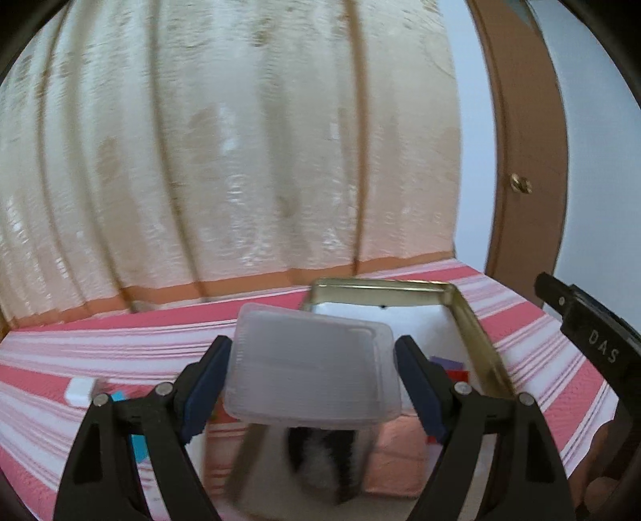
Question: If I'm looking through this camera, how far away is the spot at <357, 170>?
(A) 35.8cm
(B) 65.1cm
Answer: A

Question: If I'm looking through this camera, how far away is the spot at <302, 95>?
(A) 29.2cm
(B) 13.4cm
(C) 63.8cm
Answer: A

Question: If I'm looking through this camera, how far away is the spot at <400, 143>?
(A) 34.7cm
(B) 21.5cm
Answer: A

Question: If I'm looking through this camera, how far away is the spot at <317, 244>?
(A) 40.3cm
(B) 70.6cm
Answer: A

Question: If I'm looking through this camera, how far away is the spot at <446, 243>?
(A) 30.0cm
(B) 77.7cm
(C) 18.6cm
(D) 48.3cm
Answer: D

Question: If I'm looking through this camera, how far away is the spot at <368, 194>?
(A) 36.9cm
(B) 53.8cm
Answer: A

